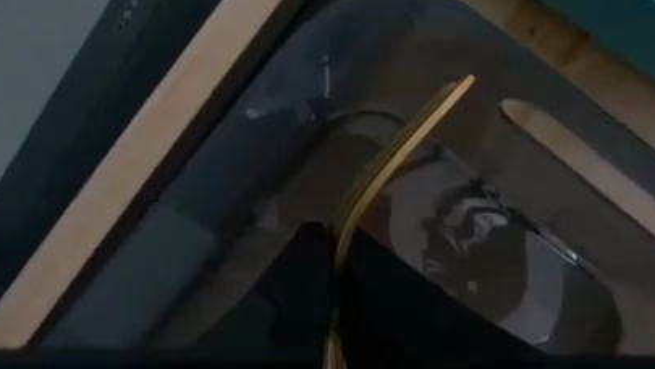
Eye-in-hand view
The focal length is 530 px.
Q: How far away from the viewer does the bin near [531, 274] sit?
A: 175 mm
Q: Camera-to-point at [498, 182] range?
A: 173 mm
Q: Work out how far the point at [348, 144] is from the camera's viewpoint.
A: 171 mm
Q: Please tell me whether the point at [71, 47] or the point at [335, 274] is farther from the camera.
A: The point at [71, 47]
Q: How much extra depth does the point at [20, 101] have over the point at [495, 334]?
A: 964 mm
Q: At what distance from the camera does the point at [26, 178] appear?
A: 544 mm
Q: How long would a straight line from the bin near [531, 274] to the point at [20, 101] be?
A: 1123 mm
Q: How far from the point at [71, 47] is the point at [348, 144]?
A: 1042 mm
